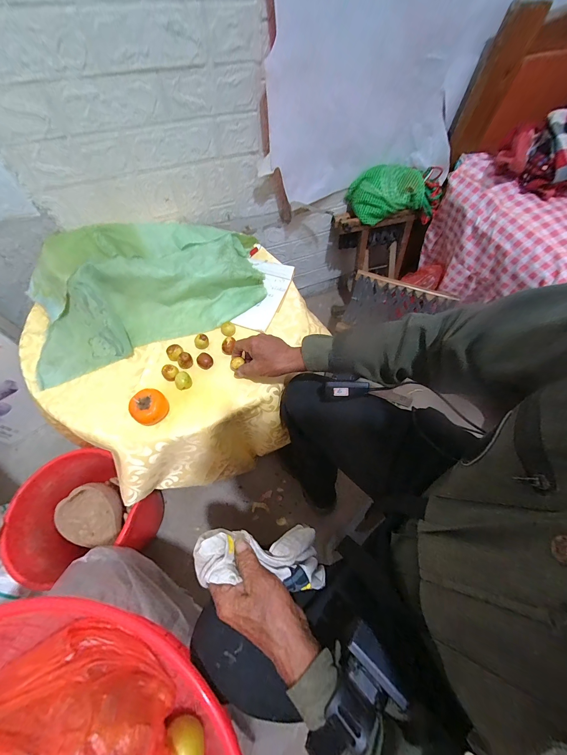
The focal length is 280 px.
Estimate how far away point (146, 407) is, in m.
0.458
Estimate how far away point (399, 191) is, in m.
0.777
